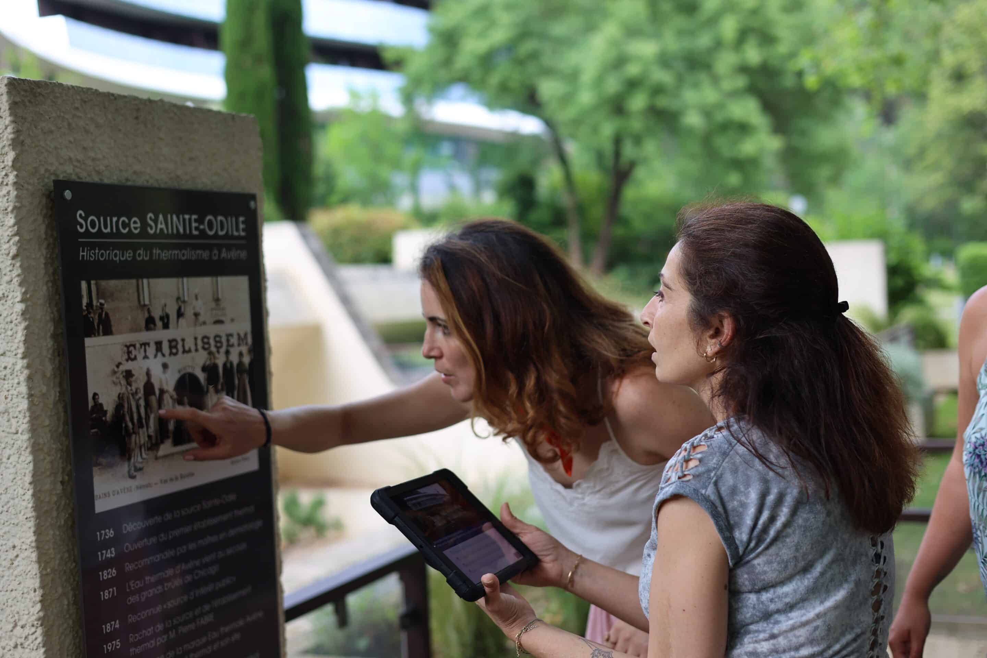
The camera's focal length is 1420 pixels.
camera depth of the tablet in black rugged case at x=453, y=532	6.0 ft.
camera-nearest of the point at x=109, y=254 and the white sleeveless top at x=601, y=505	The point at x=109, y=254.
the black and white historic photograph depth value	6.2 ft.
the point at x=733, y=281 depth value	5.4 ft.
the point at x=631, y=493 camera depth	6.8 ft.
